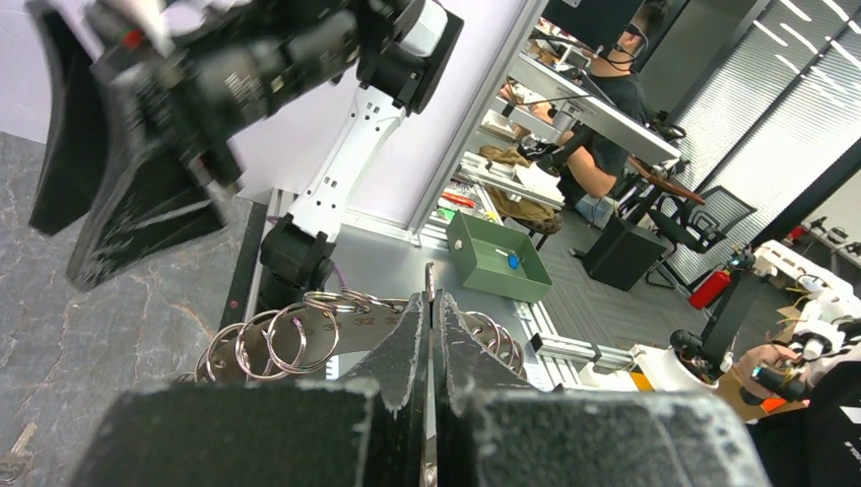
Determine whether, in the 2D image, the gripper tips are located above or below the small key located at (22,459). above
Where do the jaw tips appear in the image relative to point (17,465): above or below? above
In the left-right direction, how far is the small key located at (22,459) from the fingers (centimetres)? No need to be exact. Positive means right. -35
